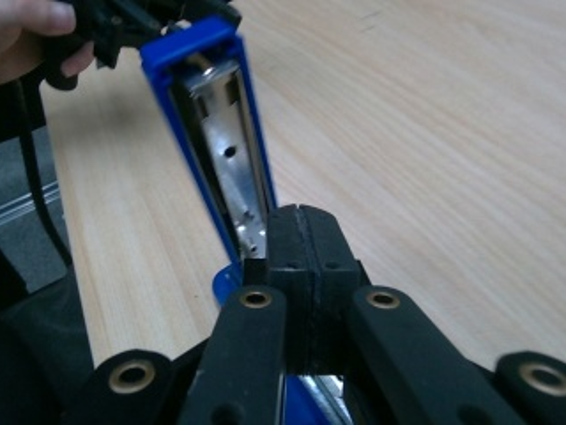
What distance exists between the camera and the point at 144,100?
334 mm

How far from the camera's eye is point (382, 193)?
0.751 ft

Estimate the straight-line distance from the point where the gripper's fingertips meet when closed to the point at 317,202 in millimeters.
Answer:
120

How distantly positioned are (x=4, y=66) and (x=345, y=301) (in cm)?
29.9

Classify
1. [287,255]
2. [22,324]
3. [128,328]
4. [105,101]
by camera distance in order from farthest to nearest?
[105,101] > [22,324] > [128,328] > [287,255]

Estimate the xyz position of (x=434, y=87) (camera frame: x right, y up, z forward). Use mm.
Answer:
(111, 92, 286)

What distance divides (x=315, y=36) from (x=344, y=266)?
33.3 cm

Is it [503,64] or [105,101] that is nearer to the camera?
[503,64]

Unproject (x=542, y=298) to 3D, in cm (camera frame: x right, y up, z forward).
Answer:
(11.6, -3.9, 17.7)

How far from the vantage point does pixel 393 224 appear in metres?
0.214

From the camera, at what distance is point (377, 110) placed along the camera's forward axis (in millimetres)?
279

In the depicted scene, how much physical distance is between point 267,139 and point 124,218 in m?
0.112

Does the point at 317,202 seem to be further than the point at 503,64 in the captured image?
No

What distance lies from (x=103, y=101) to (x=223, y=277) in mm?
242

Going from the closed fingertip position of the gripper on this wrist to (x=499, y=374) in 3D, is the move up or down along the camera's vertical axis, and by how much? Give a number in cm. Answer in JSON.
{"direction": "down", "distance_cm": 1.7}

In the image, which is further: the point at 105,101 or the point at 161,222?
the point at 105,101

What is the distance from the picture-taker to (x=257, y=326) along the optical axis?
63 mm

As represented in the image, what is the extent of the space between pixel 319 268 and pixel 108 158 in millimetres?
257

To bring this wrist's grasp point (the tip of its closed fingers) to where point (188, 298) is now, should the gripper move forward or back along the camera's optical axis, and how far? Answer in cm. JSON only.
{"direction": "forward", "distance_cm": 8.8}

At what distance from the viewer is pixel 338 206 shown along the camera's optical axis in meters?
0.227

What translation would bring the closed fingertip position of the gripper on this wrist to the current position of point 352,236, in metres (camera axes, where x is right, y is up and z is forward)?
(0.035, -0.007, 0.099)

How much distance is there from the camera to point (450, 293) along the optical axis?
0.184 m

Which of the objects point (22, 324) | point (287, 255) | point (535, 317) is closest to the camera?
point (287, 255)

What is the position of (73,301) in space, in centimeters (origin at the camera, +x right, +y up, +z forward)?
(-16.9, -7.2, 30.1)

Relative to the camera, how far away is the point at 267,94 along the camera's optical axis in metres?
0.312

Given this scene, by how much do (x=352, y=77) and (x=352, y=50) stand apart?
0.042m

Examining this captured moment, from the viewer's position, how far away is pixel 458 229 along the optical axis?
20.6 cm
